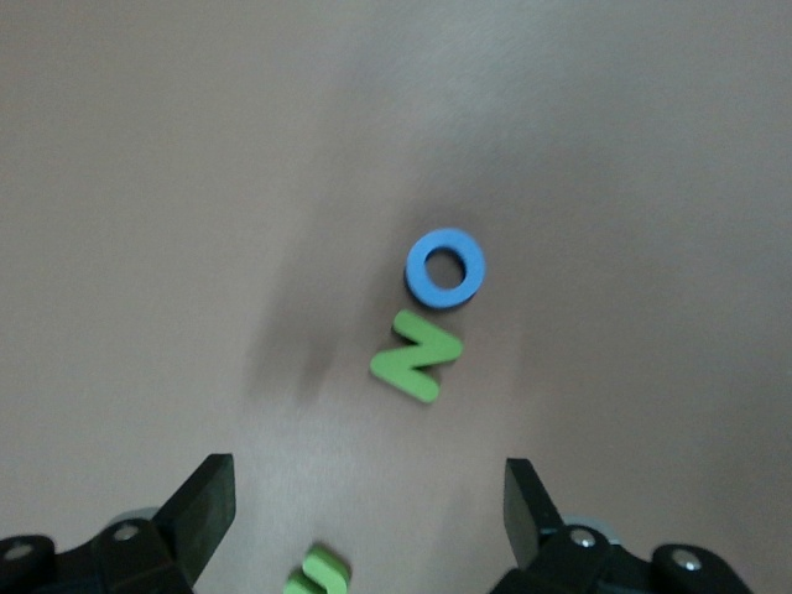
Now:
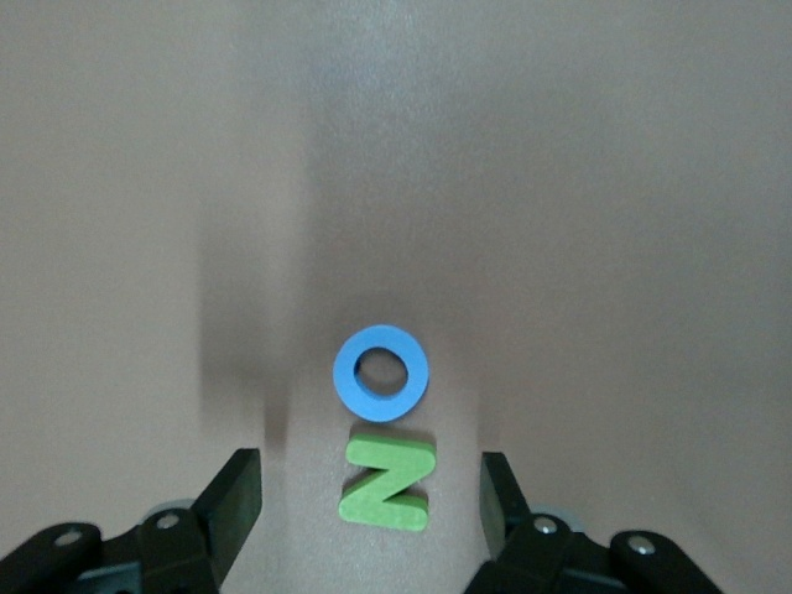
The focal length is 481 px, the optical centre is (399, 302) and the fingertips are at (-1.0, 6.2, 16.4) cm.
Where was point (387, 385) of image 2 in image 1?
[444, 282]
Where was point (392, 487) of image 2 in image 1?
[419, 359]
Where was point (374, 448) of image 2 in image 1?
[417, 323]
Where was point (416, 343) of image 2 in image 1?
[481, 255]
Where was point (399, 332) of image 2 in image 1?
[469, 241]
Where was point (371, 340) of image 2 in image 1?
[445, 240]
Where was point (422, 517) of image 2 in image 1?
[434, 391]
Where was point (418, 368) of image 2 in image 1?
[476, 275]
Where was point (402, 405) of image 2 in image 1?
[453, 298]
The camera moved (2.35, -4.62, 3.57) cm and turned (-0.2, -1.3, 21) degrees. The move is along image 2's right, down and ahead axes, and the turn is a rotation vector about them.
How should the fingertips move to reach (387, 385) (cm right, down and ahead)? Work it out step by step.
Same point in image 1: (444, 282)
Lens distortion: small
With the camera's turn undone = (444, 282) rotated by (0.2, 1.3, -21) degrees = (444, 263)
Parallax in y = 263 − 385 = -122 px
Pixels from centre = 263 − 302 = -39 px
Depth = (focal length × move down − pixels from centre × move ahead) / parallax = (481 × (-4.62) − (-39) × 3.57) / (-122) = (-2222.22 − (-139.23)) / (-122) = -2082.99 / (-122) = 17.1 cm
Right of the camera = (x − centre x) × depth / focal length = (387 − 399) × 17.1 / 481 = -0.4 cm
Down from the camera = (y − centre y) × depth / focal length = (385 − 302) × 17.1 / 481 = 3.0 cm
Offset = (right, down, depth) − fingertips = (-0.4, 3.0, 17.1) − (-1.0, 6.2, 16.4) = (0.6, -3.2, 0.7) cm
Would closing now pinch that exact spot? no
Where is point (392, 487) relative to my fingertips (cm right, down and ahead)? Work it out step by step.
Same point in image 1: (419, 359)
Lens distortion: small
With the camera's turn undone = (419, 359) rotated by (0.2, 1.3, -21) degrees = (449, 344)
Parallax in y = 344 − 487 = -143 px
Pixels from centre = 344 − 302 = 42 px
Depth = (focal length × move down − pixels from centre × move ahead) / parallax = (481 × (-4.62) − 42 × 3.57) / (-143) = (-2222.22 − 149.94) / (-143) = -2372.16 / (-143) = 16.6 cm
Right of the camera = (x − centre x) × depth / focal length = (392 − 399) × 16.6 / 481 = -0.2 cm
Down from the camera = (y − centre y) × depth / focal length = (487 − 302) × 16.6 / 481 = 6.4 cm
Offset = (right, down, depth) − fingertips = (-0.2, 6.4, 16.6) − (-1.0, 6.2, 16.4) = (0.8, 0.2, 0.2) cm
Would closing now pinch that exact spot? yes
